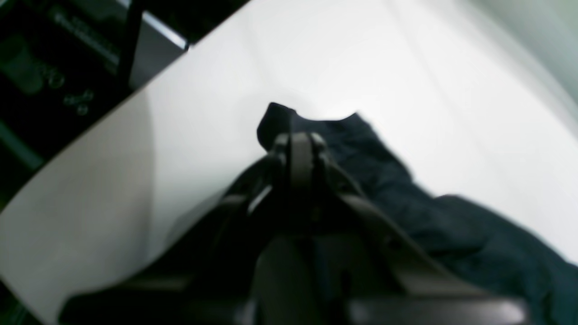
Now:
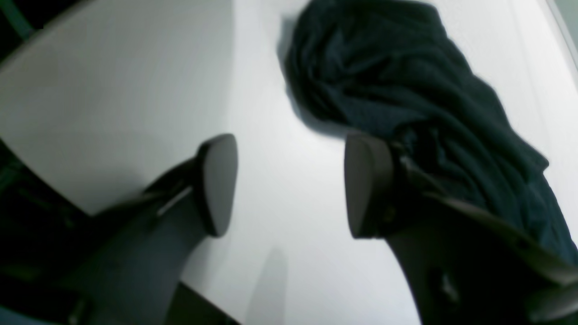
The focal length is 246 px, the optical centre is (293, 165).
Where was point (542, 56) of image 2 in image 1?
[463, 93]
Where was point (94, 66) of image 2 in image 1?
[48, 215]
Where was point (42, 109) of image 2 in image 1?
[11, 255]
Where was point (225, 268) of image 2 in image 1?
out of view
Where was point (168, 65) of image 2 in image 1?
[103, 200]
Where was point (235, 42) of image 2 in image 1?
[157, 169]
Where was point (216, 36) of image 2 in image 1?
[141, 169]
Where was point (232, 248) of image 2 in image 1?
out of view
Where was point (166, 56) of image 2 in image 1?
[102, 194]
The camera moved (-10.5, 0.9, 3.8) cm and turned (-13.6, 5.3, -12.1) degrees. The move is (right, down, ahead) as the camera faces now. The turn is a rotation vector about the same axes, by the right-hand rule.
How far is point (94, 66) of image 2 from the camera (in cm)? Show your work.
In image 1: (48, 215)
Lens distortion: small
With the camera's turn undone = (48, 215) rotated by (13.6, -5.3, 12.1) degrees = (-3, 98)
Shift in x = -3 − 94 = -97 px
Pixels from centre = -3 − 293 = -296 px
Depth = (focal length × move right − pixels from centre × move ahead) ÷ shift = (246 × (-10.5) − (-296) × 3.8) ÷ (-97) = (-2583 − (-1124.8)) ÷ (-97) = -1458.2 ÷ (-97) = 15.0 cm
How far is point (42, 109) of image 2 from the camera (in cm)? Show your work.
In image 1: (11, 255)
Lens distortion: too large to triangulate
Depth by eye ≈ 13.2 cm
